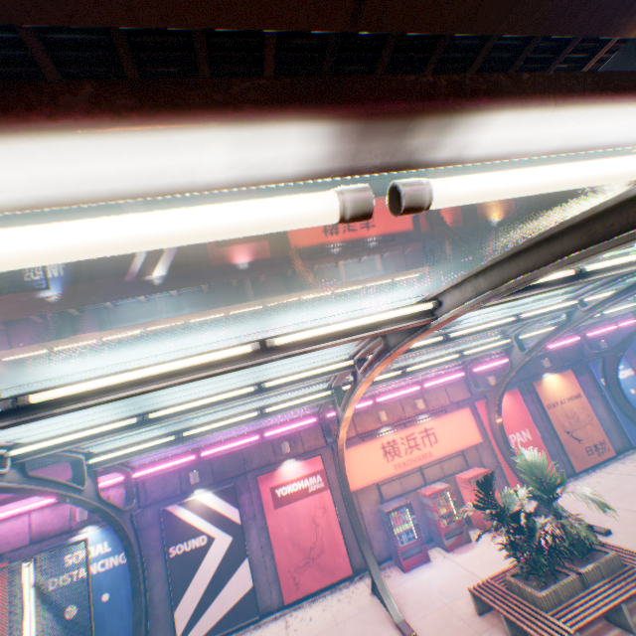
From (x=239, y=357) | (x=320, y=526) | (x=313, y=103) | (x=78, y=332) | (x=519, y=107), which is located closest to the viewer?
(x=313, y=103)

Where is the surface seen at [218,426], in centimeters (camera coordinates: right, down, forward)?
(-292, 318, 930)

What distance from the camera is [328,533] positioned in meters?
12.2

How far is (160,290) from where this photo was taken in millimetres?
15602

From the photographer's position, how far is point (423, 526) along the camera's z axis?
1302cm

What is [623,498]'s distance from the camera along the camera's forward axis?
1184 centimetres

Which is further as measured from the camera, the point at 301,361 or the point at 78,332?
the point at 301,361

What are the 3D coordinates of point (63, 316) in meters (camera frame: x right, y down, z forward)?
(-14.25, -0.08, 17.78)

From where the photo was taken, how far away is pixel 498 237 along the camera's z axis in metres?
19.6

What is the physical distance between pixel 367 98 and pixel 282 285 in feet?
66.8

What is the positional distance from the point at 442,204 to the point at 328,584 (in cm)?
1477

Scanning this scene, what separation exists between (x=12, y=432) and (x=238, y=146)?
2698cm

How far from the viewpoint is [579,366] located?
17078 mm

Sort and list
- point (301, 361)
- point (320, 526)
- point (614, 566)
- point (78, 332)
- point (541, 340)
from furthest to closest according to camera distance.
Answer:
point (301, 361) → point (78, 332) → point (320, 526) → point (541, 340) → point (614, 566)

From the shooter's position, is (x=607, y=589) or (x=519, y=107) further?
(x=607, y=589)

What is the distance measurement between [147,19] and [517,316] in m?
10.7

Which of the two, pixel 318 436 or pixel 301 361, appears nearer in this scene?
pixel 318 436

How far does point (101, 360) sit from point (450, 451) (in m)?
33.1

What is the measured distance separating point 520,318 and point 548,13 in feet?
26.1

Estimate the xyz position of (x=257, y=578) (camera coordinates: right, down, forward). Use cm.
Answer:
(-217, 941, 1147)

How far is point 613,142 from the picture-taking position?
1.01m

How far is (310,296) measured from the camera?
2198cm

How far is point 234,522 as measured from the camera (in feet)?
38.7
